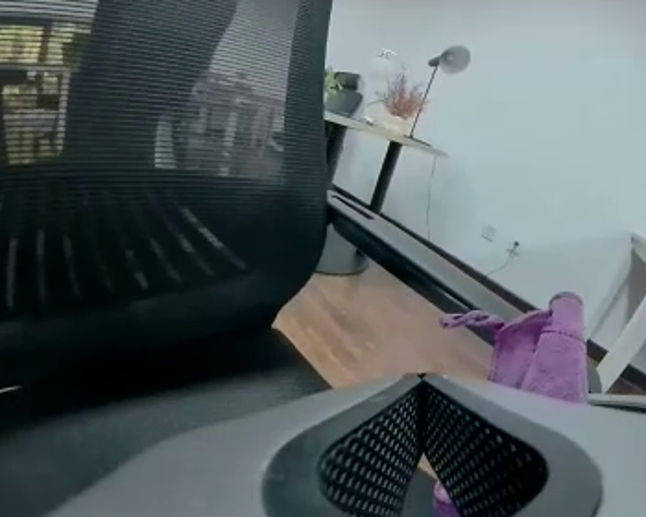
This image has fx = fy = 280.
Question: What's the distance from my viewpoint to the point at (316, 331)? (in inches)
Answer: 41.9 inches.

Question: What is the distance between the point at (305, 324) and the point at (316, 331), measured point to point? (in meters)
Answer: Best guess: 0.055 meters.

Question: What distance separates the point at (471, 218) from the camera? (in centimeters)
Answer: 164.0 centimeters or so.

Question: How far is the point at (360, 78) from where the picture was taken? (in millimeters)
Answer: Approximately 2357 millimeters.

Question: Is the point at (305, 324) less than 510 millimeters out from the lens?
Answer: No.

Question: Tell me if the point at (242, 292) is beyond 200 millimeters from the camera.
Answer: Yes.

